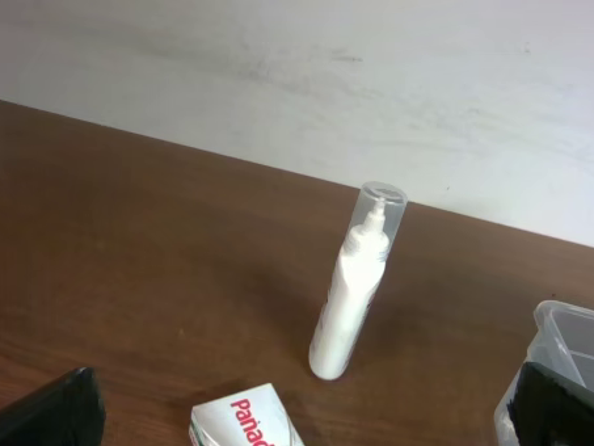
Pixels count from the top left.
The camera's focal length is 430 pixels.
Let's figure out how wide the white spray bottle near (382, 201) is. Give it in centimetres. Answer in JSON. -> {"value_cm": 3}
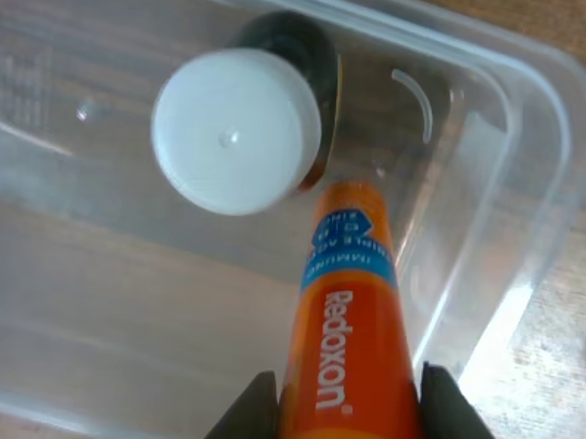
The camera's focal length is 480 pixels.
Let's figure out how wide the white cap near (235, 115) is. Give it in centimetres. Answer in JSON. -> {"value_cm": 3}
